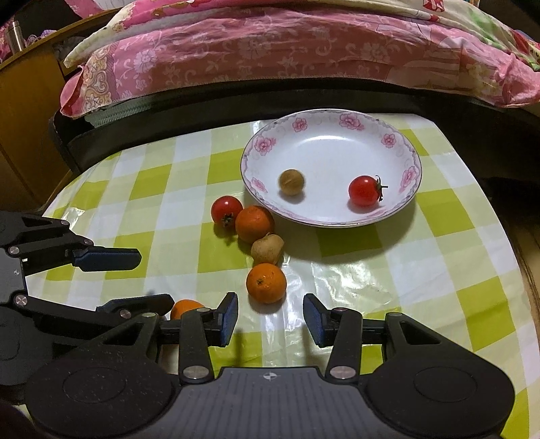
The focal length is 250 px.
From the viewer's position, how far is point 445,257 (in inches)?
7.41

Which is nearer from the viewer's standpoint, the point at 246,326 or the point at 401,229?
the point at 246,326

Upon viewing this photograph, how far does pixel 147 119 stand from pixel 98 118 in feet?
0.427

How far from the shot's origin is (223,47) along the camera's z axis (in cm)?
26.2

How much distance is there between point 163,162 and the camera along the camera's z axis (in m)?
0.323

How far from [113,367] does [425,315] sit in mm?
202

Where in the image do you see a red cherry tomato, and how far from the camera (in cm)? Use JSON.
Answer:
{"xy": [363, 191], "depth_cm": 20.9}

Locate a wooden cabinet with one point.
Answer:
(27, 108)

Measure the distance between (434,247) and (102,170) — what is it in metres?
0.470

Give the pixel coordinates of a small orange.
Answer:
[186, 308]

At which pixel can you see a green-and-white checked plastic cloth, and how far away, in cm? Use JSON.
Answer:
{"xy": [439, 270], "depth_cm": 18.3}

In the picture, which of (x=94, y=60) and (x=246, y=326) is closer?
(x=246, y=326)

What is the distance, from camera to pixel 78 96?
29.0 centimetres

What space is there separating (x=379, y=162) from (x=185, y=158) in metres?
0.249

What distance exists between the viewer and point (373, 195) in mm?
207

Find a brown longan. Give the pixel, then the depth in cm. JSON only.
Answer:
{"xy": [291, 182], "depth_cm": 23.0}

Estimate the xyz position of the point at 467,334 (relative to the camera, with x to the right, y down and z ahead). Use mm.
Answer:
(160, 78, 146)

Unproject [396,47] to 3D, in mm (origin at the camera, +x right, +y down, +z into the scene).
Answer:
(172, -262, 237)

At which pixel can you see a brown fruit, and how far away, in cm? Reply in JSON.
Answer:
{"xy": [267, 249], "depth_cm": 19.8}

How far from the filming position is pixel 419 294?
6.96 inches

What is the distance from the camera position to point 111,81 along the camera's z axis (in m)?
0.286

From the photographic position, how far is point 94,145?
356 mm

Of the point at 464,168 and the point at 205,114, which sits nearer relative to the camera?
the point at 464,168
